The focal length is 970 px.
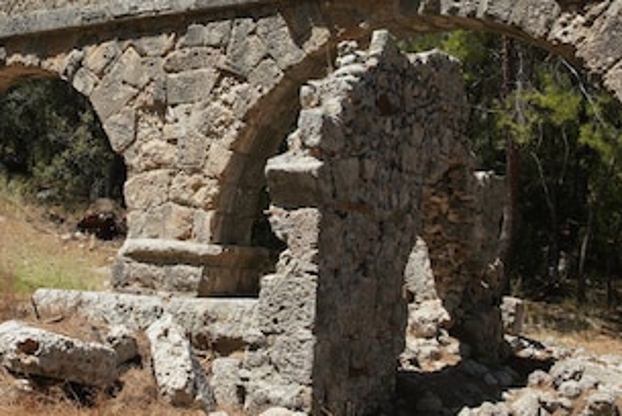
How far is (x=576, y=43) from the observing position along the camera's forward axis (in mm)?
6947

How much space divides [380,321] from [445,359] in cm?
174

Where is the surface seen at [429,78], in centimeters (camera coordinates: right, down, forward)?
(82, -91, 693)

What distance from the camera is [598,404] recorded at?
639cm

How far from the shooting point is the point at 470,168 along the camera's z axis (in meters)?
8.06

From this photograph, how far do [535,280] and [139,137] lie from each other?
7.54 meters

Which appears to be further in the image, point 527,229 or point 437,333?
point 527,229

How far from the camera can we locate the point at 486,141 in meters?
13.8

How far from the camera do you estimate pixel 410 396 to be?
6580 millimetres

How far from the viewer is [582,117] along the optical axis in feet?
41.6

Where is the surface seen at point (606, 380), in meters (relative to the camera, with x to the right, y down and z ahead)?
(2.04, 1.18, 7.20)

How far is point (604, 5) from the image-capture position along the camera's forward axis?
6.86 m

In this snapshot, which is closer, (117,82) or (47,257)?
(117,82)

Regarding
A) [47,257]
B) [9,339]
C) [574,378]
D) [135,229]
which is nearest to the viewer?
[9,339]

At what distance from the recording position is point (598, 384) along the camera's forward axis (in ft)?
23.2

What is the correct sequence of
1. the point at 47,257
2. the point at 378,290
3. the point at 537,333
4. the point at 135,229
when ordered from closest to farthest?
the point at 378,290, the point at 135,229, the point at 537,333, the point at 47,257

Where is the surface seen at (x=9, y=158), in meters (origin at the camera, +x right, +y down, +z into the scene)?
(-6.24, -1.01, 19.54)

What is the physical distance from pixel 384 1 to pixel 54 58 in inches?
137

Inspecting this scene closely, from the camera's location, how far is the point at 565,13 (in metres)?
6.99

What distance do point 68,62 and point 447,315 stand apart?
4.21 meters

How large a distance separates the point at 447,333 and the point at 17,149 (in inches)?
543

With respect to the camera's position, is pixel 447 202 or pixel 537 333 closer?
pixel 447 202

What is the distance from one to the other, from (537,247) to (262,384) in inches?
387
